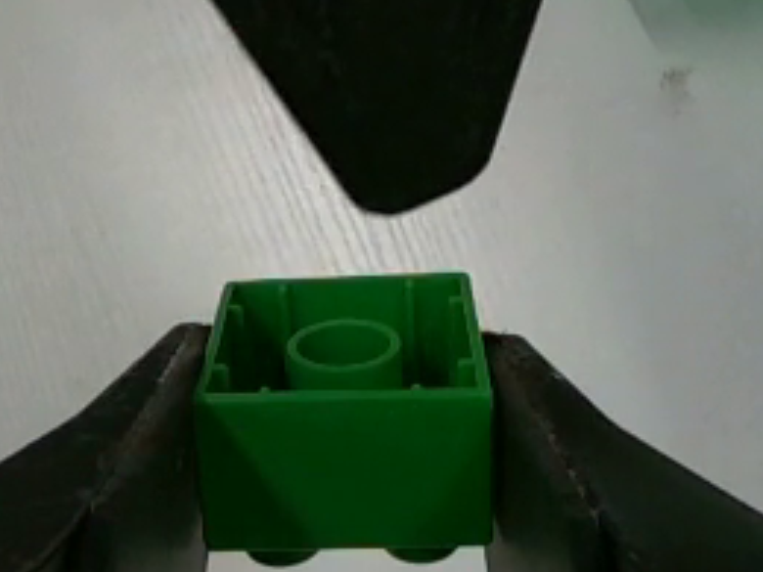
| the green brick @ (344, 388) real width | 3 cm. |
